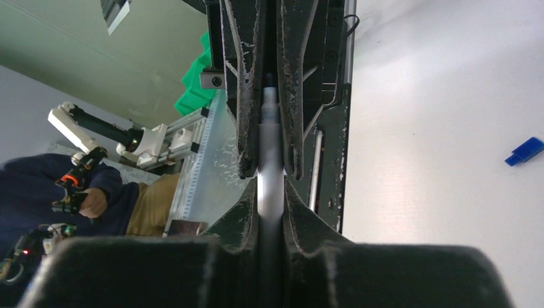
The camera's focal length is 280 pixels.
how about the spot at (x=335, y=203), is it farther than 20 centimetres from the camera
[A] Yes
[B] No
A
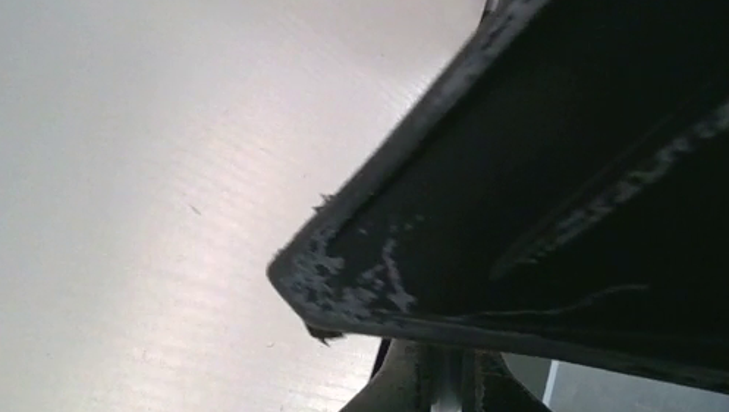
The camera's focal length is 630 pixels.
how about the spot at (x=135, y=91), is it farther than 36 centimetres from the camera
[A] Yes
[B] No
B
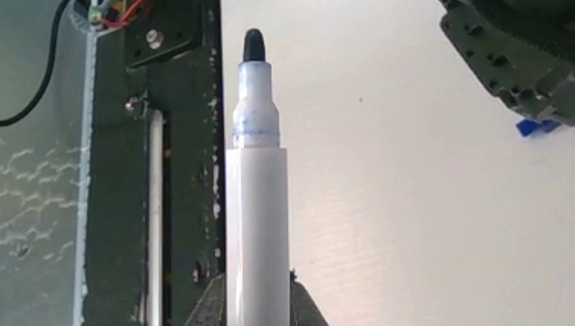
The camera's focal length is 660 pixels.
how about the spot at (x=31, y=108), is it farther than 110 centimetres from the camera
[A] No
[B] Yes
A
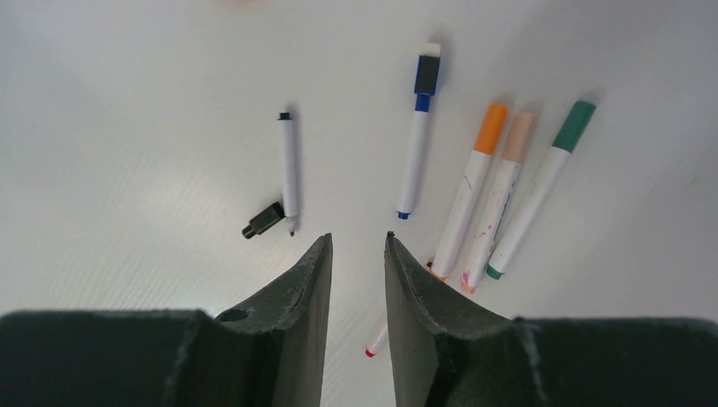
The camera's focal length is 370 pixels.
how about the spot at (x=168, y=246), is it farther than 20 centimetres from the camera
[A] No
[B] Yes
B
